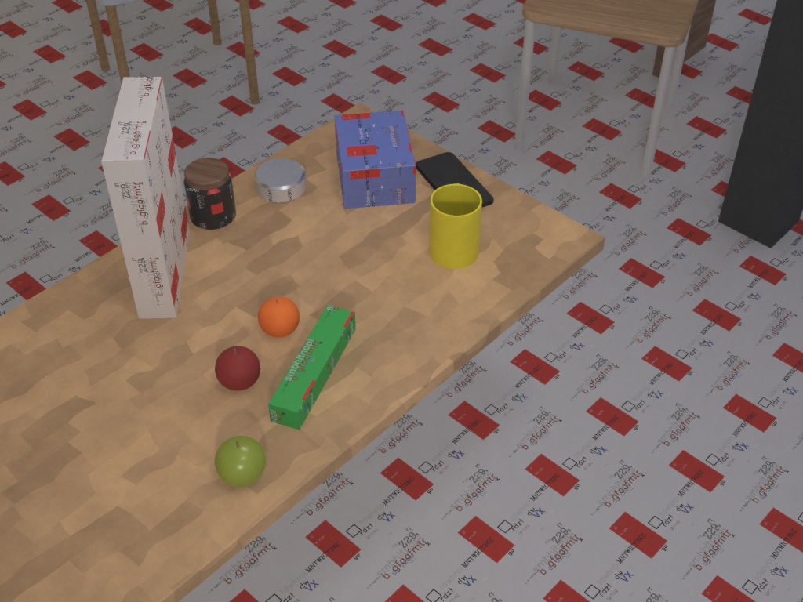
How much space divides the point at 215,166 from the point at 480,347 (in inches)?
20.19

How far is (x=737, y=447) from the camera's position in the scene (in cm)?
247.2

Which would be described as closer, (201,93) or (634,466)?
(634,466)

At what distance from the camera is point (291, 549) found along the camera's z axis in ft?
7.49

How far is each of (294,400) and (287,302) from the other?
0.570 ft

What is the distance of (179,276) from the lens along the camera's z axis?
5.487 ft

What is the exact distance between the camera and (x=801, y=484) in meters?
2.40

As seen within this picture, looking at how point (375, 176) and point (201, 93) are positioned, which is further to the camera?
point (201, 93)

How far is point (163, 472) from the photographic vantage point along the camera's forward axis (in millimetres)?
1433

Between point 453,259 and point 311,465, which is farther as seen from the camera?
point 453,259

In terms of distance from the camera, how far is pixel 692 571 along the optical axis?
2.25 m

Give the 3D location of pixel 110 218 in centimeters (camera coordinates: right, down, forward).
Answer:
(-80.5, -22.9, 304.0)

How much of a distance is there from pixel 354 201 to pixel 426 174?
0.14 meters

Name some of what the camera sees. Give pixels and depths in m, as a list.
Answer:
- mug [455,231]: 1.657 m

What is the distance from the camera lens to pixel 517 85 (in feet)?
11.52

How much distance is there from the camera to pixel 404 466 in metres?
2.43

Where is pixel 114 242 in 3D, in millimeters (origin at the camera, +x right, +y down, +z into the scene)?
(-777, -158, 2968)

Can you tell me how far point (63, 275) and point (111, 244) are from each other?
0.16 meters
